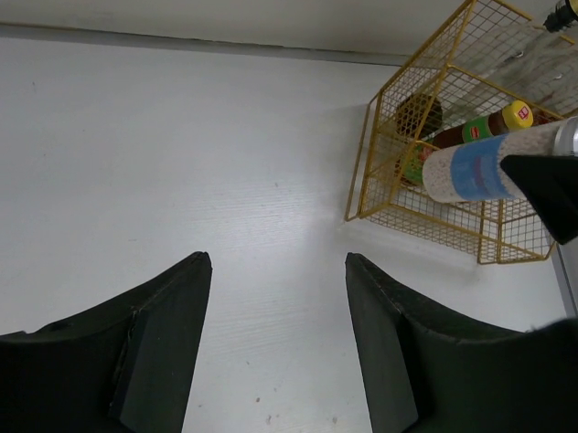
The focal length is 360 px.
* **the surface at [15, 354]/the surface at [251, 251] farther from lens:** The surface at [251, 251].
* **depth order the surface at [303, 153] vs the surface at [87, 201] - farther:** The surface at [303, 153].
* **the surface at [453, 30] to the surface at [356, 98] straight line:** 0.184 m.
